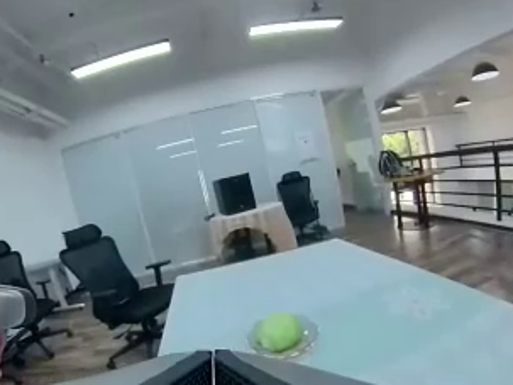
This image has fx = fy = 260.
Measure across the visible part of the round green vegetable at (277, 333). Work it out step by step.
Real size ≈ 10.1 cm
Opposite edges: (256, 333), (302, 333)
Apparent size = 302 - 256 = 46 px
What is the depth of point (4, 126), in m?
2.740
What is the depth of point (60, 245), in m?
3.404
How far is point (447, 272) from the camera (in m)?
1.832
